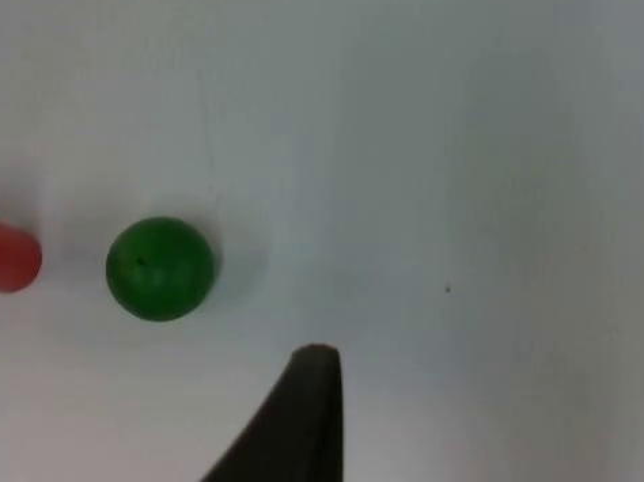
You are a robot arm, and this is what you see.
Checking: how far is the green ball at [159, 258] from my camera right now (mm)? 337
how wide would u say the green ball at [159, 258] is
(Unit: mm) 42
